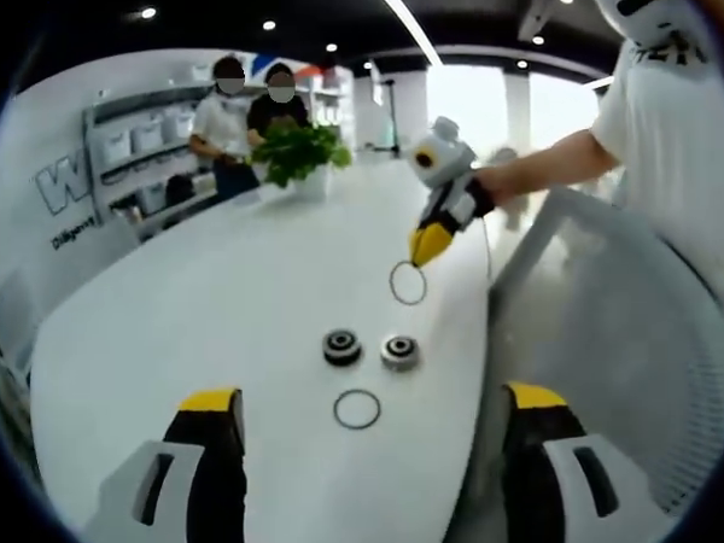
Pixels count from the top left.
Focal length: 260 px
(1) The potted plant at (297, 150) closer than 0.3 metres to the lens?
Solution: no
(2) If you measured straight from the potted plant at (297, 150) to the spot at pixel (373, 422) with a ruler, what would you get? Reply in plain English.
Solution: About 0.825 metres apart.
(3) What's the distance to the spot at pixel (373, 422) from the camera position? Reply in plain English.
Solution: Approximately 0.203 metres.
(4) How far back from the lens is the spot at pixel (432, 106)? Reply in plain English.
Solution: Looks like 4.209 metres.
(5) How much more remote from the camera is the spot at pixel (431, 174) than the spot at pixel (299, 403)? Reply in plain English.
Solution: About 0.076 metres.
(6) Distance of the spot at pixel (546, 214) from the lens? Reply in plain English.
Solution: About 0.274 metres.
